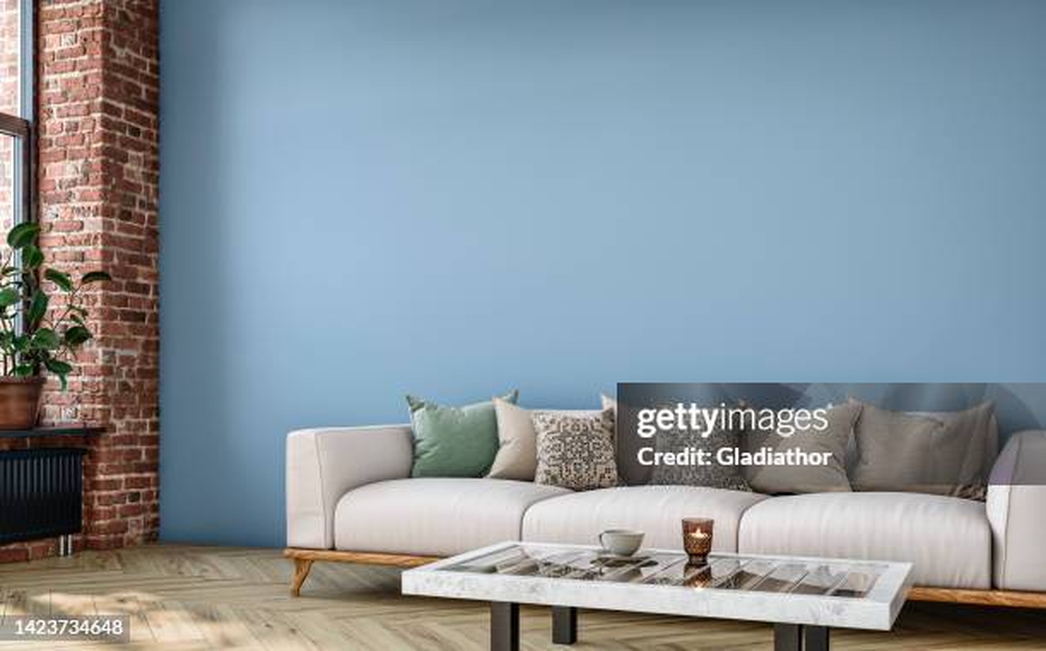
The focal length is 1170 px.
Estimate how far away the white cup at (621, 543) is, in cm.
340.6
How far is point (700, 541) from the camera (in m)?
3.293
